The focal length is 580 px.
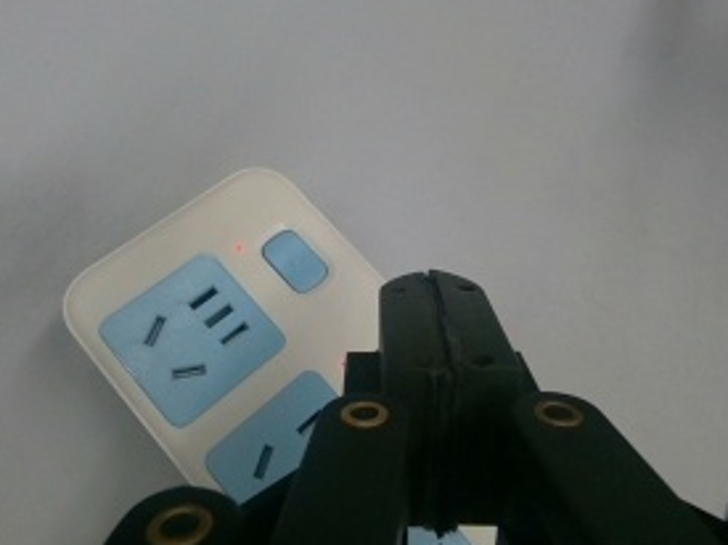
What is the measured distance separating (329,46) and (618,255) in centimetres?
13.6

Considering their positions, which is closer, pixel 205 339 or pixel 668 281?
pixel 205 339

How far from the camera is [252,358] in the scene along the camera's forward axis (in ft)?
0.477

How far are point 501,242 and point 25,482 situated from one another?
0.163m

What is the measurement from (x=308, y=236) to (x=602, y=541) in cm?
12.4

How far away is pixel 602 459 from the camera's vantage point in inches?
2.37

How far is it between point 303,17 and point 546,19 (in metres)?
0.106

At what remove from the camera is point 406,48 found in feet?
0.764

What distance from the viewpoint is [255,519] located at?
0.200 feet

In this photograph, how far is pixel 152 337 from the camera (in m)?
0.145

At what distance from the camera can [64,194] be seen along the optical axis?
0.620 ft

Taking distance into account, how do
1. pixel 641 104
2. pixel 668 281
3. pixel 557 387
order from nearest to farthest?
pixel 557 387 → pixel 668 281 → pixel 641 104

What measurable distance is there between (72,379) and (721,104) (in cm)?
27.1

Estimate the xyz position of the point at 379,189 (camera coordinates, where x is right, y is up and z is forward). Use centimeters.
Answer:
(0.6, 3.0, 20.5)

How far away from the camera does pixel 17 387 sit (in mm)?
163

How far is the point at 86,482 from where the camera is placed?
0.156 metres

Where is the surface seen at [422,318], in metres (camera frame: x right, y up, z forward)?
(0.009, -0.007, 0.088)

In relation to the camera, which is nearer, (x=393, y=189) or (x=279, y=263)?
(x=279, y=263)

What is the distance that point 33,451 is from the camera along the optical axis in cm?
15.7

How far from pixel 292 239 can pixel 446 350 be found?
8.9 cm

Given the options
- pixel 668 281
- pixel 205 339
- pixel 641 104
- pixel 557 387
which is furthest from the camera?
pixel 641 104

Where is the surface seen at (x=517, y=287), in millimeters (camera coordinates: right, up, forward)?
(53, -5, 197)

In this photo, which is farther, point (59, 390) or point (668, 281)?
point (668, 281)
